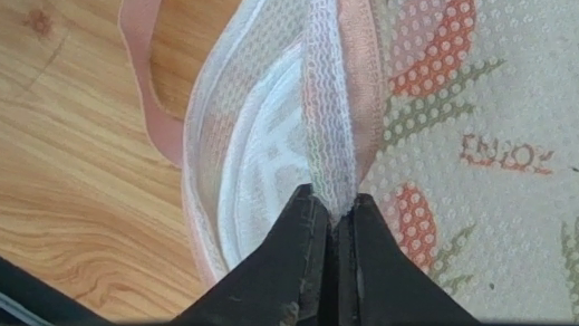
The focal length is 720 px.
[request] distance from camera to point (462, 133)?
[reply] 18.7 centimetres
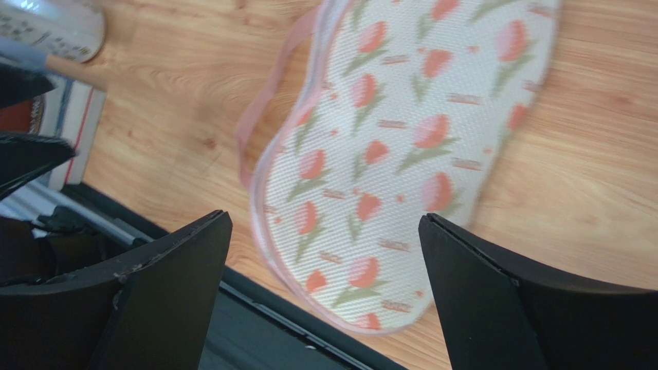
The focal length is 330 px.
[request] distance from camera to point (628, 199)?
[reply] 23.4 centimetres
